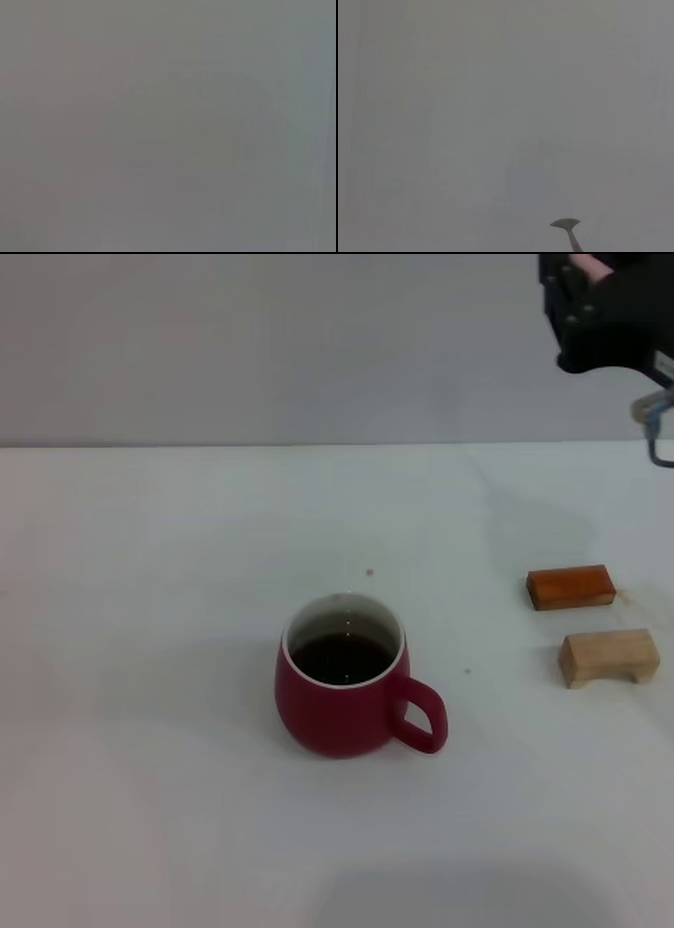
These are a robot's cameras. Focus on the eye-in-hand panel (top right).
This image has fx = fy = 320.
How far is the spot at (x=483, y=8) from me, looking through this camera? A rough figure will do.
Answer:
33 cm
How far is the spot at (x=493, y=169) from me, looking through this camera? A rough figure will do.
Answer:
35 cm
How far is the spot at (x=569, y=109) from me, looking through this camera? A rough figure will do.
Answer:
33 cm
How far is the spot at (x=511, y=41) from me, looking through this camera? A rough figure will do.
Answer:
33 cm
How far is the spot at (x=587, y=43) from me, looking through this camera? A rough figure will do.
Answer:
32 cm
How far is the spot at (x=464, y=80) from me, looking through this camera? A rough figure will do.
Answer:
34 cm
What's the length of the vector from the spot at (x=587, y=43) to the spot at (x=493, y=169)? A rough figure will do.
Answer:
17 cm
